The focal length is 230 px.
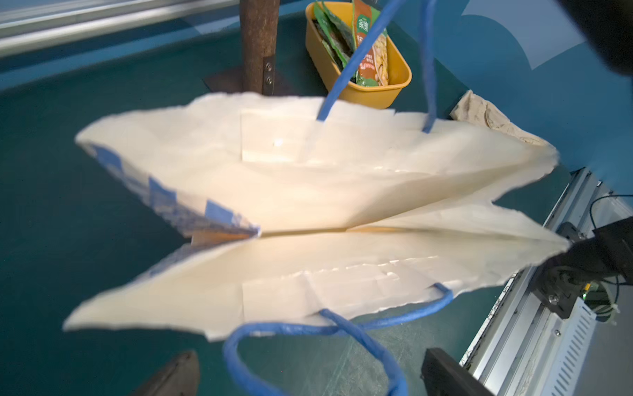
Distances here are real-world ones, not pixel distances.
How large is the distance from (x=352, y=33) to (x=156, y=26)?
33.9cm

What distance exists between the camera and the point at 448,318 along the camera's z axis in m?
0.335

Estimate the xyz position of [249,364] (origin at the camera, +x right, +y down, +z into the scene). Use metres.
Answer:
(-0.077, 0.178, 0.257)

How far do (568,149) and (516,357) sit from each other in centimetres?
48.7

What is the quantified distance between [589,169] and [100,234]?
3.069 ft

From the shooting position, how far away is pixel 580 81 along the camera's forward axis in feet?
1.643

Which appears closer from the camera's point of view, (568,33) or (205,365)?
(205,365)

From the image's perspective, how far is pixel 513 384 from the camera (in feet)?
1.026

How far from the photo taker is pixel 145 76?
0.398 metres

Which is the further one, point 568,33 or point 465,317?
point 568,33

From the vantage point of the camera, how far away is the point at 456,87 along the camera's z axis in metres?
0.579

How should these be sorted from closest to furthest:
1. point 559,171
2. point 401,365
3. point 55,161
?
point 401,365 < point 55,161 < point 559,171

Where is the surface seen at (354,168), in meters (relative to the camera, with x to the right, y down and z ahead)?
(0.024, -0.017, 0.154)

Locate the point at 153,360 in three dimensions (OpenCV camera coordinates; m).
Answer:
(-0.180, 0.169, 0.247)

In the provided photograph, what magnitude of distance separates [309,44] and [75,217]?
46.3cm

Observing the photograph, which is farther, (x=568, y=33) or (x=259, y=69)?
(x=568, y=33)

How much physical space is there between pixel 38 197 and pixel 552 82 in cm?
92.6

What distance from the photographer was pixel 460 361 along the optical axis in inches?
12.30

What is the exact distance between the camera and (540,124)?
0.574 m

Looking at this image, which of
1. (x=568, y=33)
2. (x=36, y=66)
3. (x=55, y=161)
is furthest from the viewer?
(x=568, y=33)

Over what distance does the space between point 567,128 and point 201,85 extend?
2.533ft

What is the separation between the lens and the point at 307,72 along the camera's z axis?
48.0 cm

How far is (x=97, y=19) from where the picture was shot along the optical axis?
338 mm
